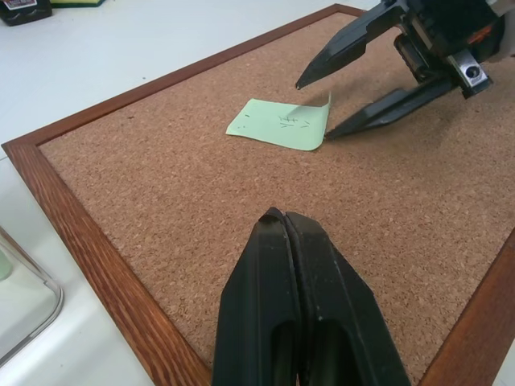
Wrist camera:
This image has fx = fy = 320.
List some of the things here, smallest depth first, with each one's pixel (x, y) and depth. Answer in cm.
1. cork board: [420, 206], 17.1 cm
2. green sticky note: [294, 126], 22.4 cm

